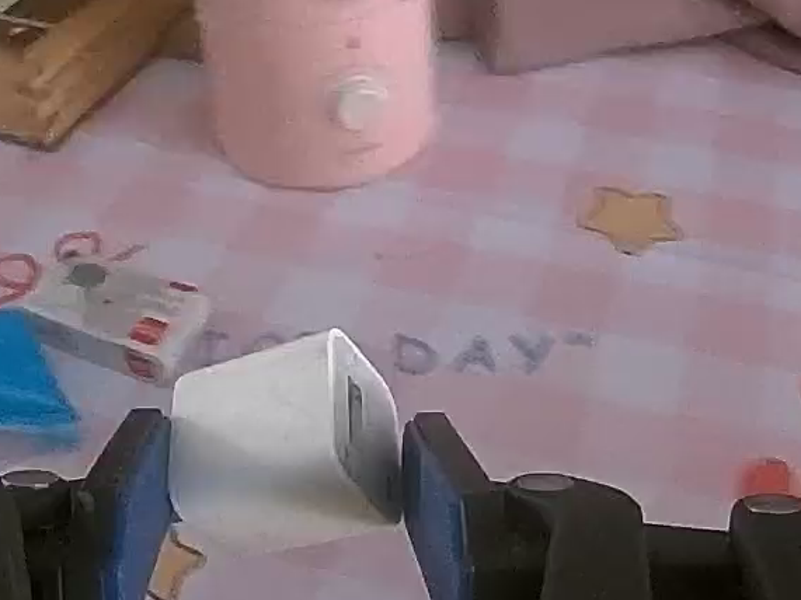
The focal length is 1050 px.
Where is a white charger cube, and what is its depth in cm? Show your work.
Location: (286, 460)
Edge pixels: (263, 349), (306, 545)
Size in pixels = √((306 - 263)² + (545 - 349)²) = 201 px
Actual size ≈ 2.6 cm
Depth = focal length × actual size / size in pixels = 1050 × 2.6 / 201 = 13.6 cm
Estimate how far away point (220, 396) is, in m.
0.13
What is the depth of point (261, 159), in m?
0.39
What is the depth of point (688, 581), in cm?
8.2
